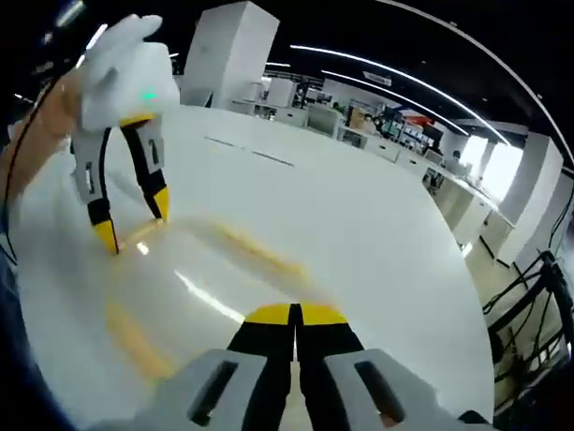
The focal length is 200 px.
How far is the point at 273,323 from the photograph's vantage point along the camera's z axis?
83 millimetres

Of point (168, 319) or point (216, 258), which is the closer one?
point (168, 319)

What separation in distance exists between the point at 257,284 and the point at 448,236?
0.447m

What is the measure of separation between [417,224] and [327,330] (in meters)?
0.382

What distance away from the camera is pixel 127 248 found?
158mm

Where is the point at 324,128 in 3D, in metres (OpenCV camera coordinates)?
(0.406, -0.958, 2.009)

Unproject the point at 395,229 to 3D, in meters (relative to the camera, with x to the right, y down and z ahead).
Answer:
(0.193, 0.024, 0.314)

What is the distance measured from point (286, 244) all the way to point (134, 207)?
0.698ft

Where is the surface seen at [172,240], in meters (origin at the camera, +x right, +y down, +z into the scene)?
(-0.124, 0.026, 0.187)

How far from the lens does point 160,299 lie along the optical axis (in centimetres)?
13.0

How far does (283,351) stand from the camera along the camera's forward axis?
62 mm

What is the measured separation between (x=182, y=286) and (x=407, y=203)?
509mm

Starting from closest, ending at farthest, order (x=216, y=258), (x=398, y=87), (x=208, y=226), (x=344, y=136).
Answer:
(x=216, y=258)
(x=208, y=226)
(x=344, y=136)
(x=398, y=87)

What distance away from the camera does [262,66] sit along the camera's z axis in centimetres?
284.0

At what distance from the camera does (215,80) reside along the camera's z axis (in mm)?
2324

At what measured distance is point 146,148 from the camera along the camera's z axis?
0.486 feet

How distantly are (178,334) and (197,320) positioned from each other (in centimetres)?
2.0

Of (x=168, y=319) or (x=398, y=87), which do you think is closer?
(x=168, y=319)

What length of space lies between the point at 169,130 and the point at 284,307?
0.692 m

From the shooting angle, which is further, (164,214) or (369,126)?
(369,126)

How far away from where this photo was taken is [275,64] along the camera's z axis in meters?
4.459

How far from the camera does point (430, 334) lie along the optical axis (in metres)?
0.143

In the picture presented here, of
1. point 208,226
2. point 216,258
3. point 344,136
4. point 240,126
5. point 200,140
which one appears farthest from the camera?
point 344,136
